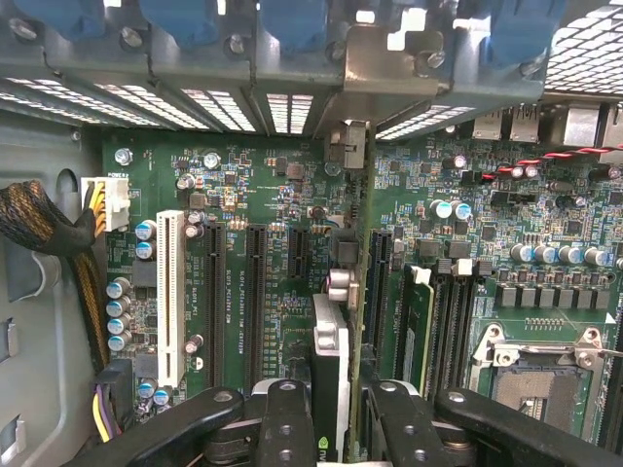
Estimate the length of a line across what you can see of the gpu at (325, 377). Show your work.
True span ≈ 1.2 cm
Endpoints: (312, 377), (348, 377)
Apparent span = 348 - 312 = 36 px
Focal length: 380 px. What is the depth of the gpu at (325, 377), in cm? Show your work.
Depth = focal length * true span / apparent span = 380 * 1.2 / 36 = 12.7 cm
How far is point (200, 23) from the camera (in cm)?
6.8
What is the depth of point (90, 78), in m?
0.083
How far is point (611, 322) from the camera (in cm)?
21.0
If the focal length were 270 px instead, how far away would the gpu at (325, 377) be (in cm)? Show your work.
Depth = focal length * true span / apparent span = 270 * 1.2 / 36 = 9.0 cm
